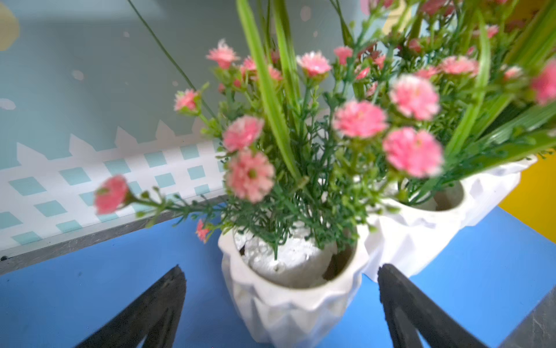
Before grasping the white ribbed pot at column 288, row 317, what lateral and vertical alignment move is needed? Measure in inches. 0.1 inches right, then 0.4 inches down
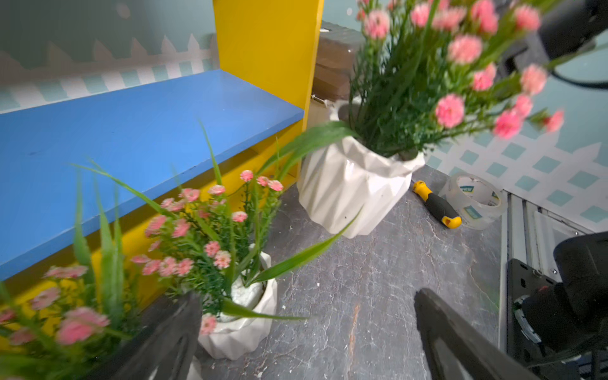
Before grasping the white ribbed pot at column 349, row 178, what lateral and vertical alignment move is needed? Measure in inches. 1.3 inches right, then 0.7 inches up
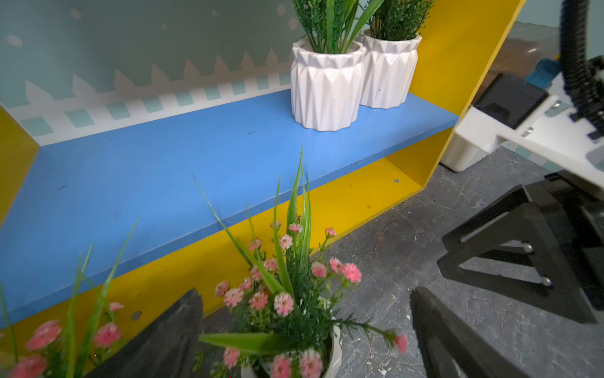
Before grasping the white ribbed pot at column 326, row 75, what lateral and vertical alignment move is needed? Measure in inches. 0.9 inches right, then 3.2 inches up
